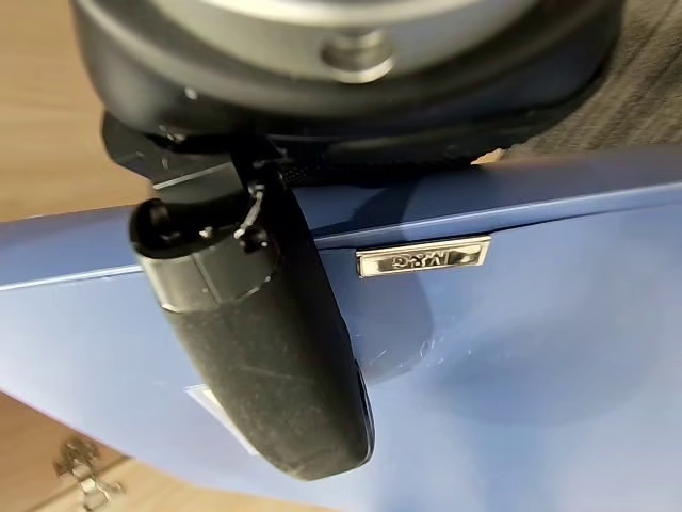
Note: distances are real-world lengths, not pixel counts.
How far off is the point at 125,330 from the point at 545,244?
12.6 centimetres

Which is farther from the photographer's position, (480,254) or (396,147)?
(480,254)

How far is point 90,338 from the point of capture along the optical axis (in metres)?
0.106

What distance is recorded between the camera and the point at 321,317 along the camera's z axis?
0.067 m

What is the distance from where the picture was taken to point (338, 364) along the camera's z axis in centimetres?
7.1

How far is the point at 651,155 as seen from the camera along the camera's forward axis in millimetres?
85

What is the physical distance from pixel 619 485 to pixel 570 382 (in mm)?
114

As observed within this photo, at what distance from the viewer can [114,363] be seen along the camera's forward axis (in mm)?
114

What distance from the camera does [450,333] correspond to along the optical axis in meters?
0.104

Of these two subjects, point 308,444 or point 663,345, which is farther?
point 663,345

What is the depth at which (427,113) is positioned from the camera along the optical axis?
0.165 feet

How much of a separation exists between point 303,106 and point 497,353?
10.1cm

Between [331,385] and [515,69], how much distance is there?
63mm

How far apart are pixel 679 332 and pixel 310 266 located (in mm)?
123

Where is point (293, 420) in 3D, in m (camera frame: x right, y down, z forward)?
(-0.010, 0.034, 0.072)

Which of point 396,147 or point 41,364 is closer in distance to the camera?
point 396,147

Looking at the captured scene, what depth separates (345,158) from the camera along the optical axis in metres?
0.064

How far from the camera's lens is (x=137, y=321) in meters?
0.101

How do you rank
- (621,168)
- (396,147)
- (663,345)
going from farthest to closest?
(663,345), (621,168), (396,147)

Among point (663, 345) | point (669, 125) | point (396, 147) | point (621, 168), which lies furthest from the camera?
point (669, 125)

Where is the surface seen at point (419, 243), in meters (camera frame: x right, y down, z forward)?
(0.021, -0.006, 0.084)

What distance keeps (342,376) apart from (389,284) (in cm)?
3.1

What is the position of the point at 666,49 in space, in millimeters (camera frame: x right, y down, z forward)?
(457, -304, 436)
